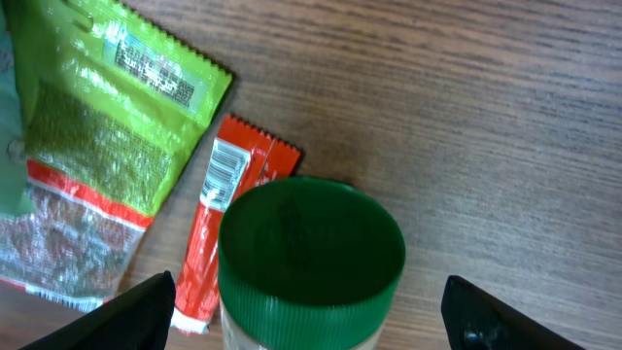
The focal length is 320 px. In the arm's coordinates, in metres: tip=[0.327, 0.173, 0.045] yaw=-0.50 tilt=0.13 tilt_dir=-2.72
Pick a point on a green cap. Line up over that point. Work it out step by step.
Green cap: pixel (312, 251)
Spot straight below the gripper: (307, 289)
Error right in the image ≈ 0.000 m
Error up in the image ≈ 0.004 m
Image right, in the arm's axes = (cos(yaw), sin(yaw)) = (cos(-0.50), sin(-0.50)) = (0.878, -0.479)
Image up, in the arm's axes = (-sin(yaw), cos(yaw)) = (0.479, 0.878)
Move = error right × image right + error up × image up = 0.000 × (0.878, -0.479) + 0.004 × (0.479, 0.878) = (0.002, 0.004) m
Target = tip + move = (0.327, 0.173) + (0.002, 0.004) = (0.329, 0.177) m
Distance to move = √(0.002² + 0.004²) = 0.004 m
Lined up already (within 0.02 m)? 0.004 < 0.02, so yes
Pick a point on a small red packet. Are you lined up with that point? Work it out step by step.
Small red packet: pixel (254, 159)
Spot straight below the gripper: (307, 289)
Error right in the image ≈ -0.027 m
Error up in the image ≈ 0.016 m
Image right, in the arm's axes = (cos(yaw), sin(yaw)) = (cos(-0.50), sin(-0.50)) = (0.878, -0.479)
Image up, in the arm's axes = (-sin(yaw), cos(yaw)) = (0.479, 0.878)
Move = error right × image right + error up × image up = -0.027 × (0.878, -0.479) + 0.016 × (0.479, 0.878) = (-0.016, 0.027) m
Target = tip + move = (0.327, 0.173) + (-0.016, 0.027) = (0.311, 0.200) m
Distance to move = √((-0.016)² + 0.027²) = 0.031 m
Lined up (within 0.02 m)? 0.031 ≥ 0.02, so no
